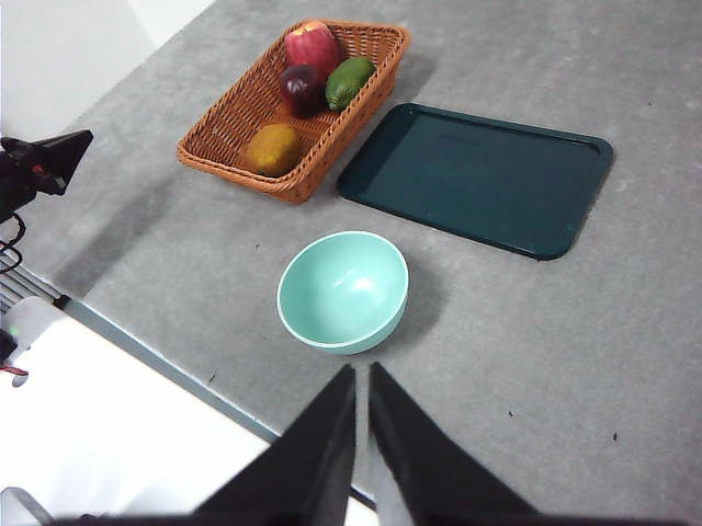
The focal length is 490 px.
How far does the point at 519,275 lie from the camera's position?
461 mm

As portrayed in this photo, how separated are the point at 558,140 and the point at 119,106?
68.3 cm

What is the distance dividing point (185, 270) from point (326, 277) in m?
0.185

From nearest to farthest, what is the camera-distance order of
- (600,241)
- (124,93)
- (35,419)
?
(600,241)
(35,419)
(124,93)

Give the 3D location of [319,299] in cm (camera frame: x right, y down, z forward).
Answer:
(-4.0, 3.8, 48.5)

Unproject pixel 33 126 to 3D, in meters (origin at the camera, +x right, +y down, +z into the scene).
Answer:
(-0.903, -0.373, 1.371)

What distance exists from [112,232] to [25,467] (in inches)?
11.35

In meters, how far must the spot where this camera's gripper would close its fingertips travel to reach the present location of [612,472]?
0.314

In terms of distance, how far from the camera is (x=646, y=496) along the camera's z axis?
1.109 ft

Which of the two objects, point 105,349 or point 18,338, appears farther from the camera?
point 18,338

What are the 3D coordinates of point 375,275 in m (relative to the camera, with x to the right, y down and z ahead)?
(0.015, 0.014, 0.475)

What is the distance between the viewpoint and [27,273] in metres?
0.646

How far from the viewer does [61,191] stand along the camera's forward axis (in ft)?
1.820

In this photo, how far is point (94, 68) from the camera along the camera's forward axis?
56.19 inches

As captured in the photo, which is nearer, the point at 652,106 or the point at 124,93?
the point at 652,106

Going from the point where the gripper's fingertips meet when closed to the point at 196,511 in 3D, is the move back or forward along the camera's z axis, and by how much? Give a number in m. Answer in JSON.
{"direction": "back", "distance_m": 0.055}

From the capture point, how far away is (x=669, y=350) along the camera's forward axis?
39.0 cm

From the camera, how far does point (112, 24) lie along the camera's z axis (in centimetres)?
141.2

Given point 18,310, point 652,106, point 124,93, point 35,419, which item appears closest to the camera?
point 35,419

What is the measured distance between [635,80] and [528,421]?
0.420 meters

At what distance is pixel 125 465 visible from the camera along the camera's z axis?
1.456ft

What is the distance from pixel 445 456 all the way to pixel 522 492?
326mm

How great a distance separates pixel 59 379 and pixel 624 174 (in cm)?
61.3

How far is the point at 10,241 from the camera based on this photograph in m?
0.657

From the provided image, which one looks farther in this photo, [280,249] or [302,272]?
[280,249]

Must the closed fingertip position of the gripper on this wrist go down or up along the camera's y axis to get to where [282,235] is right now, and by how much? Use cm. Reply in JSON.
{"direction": "up", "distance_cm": 6.0}

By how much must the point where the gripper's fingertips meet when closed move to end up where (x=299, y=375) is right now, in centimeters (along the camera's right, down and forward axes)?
(-5.6, 7.6, 33.3)
